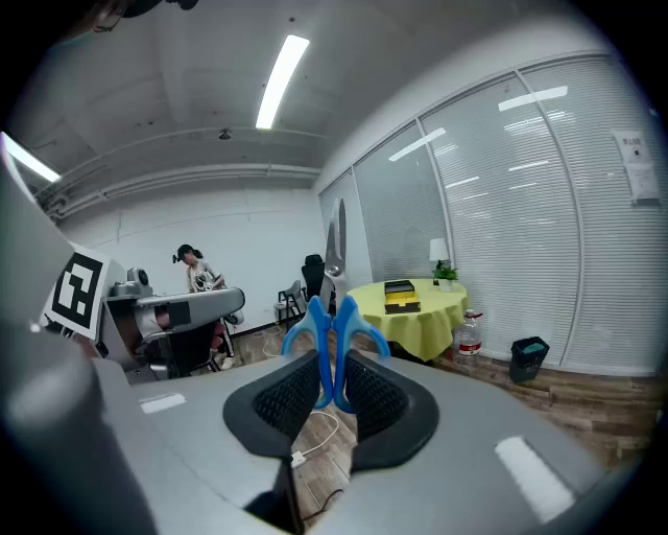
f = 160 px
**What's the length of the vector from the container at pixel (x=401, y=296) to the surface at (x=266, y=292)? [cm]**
240.6 cm.

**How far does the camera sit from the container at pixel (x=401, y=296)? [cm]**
102.1 cm.

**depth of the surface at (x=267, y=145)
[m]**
2.404 m.

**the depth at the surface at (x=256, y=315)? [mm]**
2607 mm.

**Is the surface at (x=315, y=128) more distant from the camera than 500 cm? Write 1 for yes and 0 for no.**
0

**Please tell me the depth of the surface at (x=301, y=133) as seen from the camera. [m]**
1.907 m.

